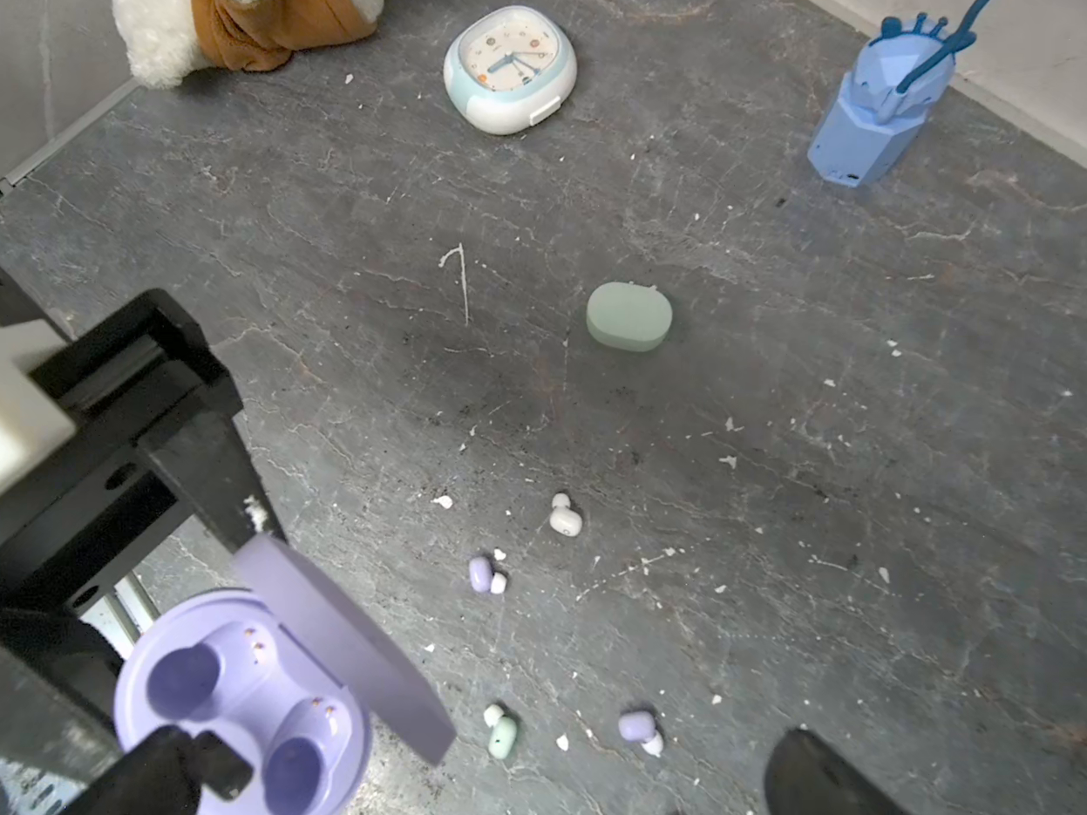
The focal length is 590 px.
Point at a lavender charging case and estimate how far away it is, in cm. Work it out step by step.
Location: (263, 664)
Edges: (174, 608), (353, 793)
Span in the image = sqrt((353 - 174)**2 + (793 - 608)**2) = 257 px
Real span ~ 5.7 cm
Depth = focal length * real span / span in the image = 590 * 5.7 / 257 = 13.1 cm
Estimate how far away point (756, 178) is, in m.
0.466
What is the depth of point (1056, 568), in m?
0.364
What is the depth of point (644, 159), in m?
0.481
